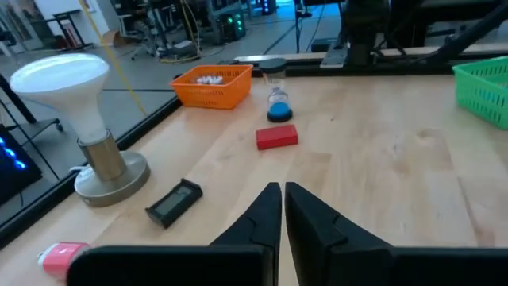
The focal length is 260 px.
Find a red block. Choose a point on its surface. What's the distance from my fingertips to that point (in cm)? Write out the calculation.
Where the fingertips would meet: at (279, 190), depth ≈ 11.0 cm
Red block: at (278, 136), depth ≈ 38.1 cm
Forward = object depth - fingertip depth = 38.1 - 11.0 = 27.1 cm
Right of the fingertips ≈ 2.3 cm
Down from the fingertips ≈ -3.3 cm
Total distance = sqrt(forward^2 + right^2 + down^2) = sqrt(27.1^2 + 2.3^2 + (-3.3)^2) = 27.4 cm
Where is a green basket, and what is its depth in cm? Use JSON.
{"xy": [473, 86], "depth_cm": 35.5}
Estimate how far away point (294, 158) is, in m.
0.357
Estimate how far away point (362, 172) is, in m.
0.313
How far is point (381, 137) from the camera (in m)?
0.363
